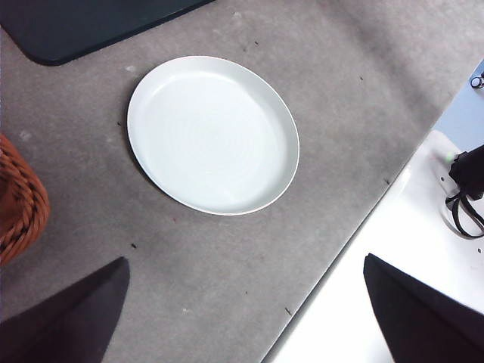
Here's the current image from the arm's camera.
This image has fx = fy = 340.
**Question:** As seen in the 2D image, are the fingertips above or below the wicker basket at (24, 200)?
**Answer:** below

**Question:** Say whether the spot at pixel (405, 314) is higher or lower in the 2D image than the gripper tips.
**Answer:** lower

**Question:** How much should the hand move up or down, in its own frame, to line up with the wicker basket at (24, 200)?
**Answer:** 2.1 cm down

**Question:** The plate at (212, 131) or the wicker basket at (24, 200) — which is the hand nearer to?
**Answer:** wicker basket

